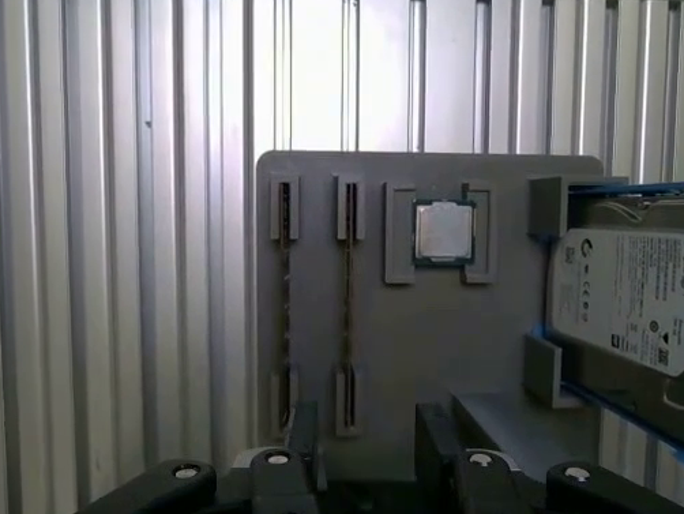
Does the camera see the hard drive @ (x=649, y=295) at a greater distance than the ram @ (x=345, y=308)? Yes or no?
no
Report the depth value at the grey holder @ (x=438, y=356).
About 0.322 m from the camera.
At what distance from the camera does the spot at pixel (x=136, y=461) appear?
0.316 m.
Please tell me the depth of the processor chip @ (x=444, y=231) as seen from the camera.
Around 0.305 m.
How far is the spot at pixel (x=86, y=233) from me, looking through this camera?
Around 0.304 m.
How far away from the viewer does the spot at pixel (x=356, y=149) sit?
Estimated at 0.314 m.
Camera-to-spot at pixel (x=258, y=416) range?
Depth: 0.317 m.
